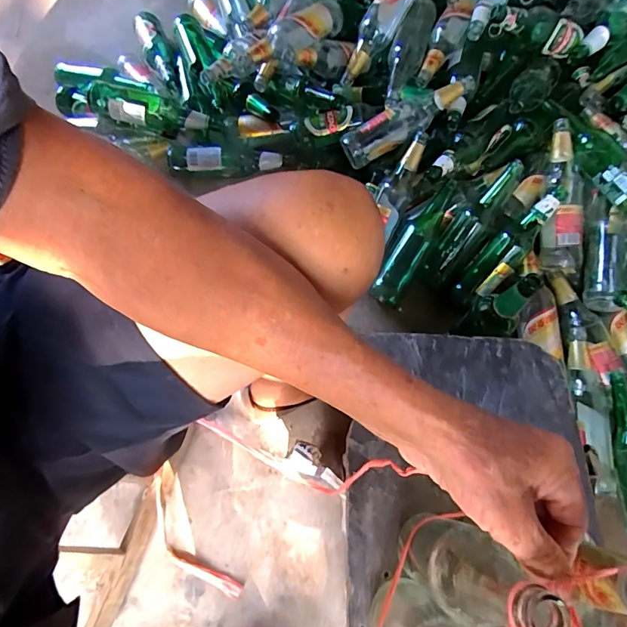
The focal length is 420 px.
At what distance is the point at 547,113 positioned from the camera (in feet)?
2.691

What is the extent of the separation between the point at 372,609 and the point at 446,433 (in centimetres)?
32.5

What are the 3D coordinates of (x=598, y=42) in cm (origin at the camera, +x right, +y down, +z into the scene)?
(55.6, -52.9, 79.1)

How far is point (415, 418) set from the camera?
0.241 m

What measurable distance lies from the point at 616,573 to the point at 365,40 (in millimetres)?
958

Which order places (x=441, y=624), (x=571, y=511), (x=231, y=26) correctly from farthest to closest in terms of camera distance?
(x=231, y=26) > (x=441, y=624) > (x=571, y=511)

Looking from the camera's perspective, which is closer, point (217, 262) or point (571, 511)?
point (217, 262)

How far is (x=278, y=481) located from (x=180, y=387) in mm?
430

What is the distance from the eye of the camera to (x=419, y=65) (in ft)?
2.763

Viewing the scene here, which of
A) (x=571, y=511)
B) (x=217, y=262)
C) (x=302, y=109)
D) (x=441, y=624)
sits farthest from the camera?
(x=302, y=109)

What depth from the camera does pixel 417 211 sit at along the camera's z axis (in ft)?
2.782

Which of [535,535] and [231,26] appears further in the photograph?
[231,26]

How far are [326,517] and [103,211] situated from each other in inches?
24.45

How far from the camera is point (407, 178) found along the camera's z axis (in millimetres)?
821

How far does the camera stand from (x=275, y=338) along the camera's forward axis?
9.43 inches

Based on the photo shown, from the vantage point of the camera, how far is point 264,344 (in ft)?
0.791

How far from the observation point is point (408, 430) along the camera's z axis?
0.244m

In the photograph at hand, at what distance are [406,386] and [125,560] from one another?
60.8 centimetres

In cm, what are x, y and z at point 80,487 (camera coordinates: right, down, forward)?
(-20.4, 15.2, 37.8)

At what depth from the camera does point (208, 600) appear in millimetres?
657

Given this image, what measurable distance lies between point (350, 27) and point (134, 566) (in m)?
1.184

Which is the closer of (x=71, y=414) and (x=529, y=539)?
(x=529, y=539)

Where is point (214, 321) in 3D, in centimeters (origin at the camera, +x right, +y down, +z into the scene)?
(-5.5, 0.4, 23.6)
